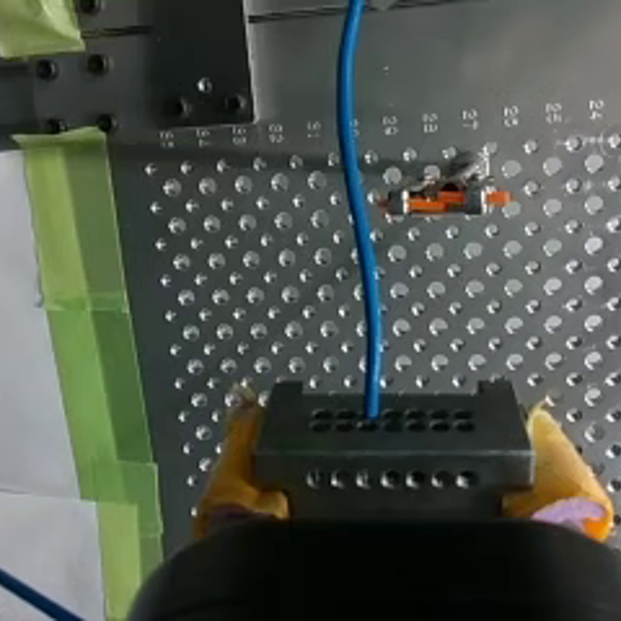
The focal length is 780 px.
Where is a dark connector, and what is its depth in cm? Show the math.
Location: (397, 472)
Edges: (254, 448), (529, 448)
Apparent size = 529 - 254 = 275 px
Physical size ≈ 4.1 cm
Depth = focal length × physical size / apparent size = 780 × 4.1 / 275 = 11.6 cm
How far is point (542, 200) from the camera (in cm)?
39.0
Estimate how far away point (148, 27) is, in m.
0.399
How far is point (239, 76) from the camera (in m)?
0.395
